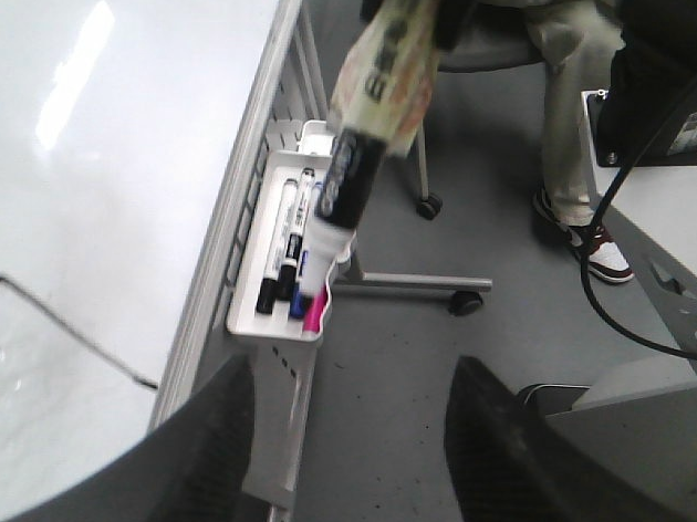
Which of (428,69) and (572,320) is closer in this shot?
(428,69)

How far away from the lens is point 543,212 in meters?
1.26

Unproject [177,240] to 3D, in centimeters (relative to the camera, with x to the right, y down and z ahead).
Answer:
(-10.4, -1.3, 33.2)

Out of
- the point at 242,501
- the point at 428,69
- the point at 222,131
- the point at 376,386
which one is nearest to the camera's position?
the point at 428,69

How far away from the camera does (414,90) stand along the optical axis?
0.15 m

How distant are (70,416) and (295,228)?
291 mm

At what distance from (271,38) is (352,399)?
855 millimetres

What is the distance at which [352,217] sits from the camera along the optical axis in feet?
0.55

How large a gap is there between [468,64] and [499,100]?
58.2 cm

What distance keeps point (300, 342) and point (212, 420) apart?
1.281 feet

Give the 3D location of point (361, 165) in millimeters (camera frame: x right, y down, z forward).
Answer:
(4, -28, 159)

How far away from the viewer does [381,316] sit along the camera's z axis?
122.6cm

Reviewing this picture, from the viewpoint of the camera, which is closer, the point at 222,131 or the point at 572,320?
the point at 222,131

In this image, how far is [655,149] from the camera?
427 mm

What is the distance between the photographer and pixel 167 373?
308 mm

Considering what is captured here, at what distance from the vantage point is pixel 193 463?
75mm

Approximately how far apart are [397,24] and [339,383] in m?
1.07

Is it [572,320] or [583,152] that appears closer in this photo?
[583,152]

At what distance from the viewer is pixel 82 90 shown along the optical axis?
31.3cm

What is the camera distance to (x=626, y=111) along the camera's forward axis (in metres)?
0.42

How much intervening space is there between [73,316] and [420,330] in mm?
973

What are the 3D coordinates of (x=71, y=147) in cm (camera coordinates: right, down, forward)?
(-15.2, -6.2, 30.1)

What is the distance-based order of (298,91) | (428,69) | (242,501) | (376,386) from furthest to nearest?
(376,386)
(298,91)
(242,501)
(428,69)
